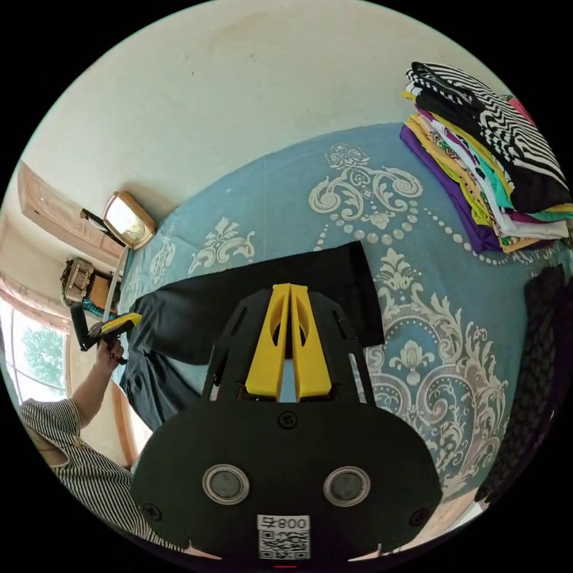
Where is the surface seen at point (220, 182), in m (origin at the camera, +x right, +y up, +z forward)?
(-0.201, 0.321, 0.409)

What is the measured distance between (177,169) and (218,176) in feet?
0.475

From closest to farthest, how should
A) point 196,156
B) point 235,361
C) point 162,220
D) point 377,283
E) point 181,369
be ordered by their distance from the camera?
point 235,361
point 377,283
point 181,369
point 196,156
point 162,220

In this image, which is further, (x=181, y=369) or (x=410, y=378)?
(x=181, y=369)

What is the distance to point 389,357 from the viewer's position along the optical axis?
0.146m

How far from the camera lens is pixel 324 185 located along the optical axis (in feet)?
0.814

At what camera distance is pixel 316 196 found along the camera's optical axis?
0.817 ft

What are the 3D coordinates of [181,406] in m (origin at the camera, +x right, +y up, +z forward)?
(-0.207, -0.219, 0.238)

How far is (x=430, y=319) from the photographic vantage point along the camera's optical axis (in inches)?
5.33

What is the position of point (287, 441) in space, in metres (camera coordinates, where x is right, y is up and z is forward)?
(0.000, -0.045, 0.038)

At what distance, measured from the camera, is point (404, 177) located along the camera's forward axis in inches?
7.56

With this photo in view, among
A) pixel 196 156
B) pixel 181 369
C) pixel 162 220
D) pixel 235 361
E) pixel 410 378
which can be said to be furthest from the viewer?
pixel 162 220

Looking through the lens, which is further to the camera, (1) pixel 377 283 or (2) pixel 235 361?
(1) pixel 377 283

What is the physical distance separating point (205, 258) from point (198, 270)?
30mm

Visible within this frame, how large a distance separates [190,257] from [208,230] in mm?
78

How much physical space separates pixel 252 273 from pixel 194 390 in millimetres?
230

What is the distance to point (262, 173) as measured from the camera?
33.3 cm

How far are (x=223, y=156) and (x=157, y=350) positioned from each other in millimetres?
540

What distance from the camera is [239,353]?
71 millimetres

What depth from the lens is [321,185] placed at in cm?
25.2

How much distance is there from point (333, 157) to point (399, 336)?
1.091 ft

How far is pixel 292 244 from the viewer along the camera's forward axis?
23.9cm

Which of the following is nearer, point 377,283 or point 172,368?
point 377,283
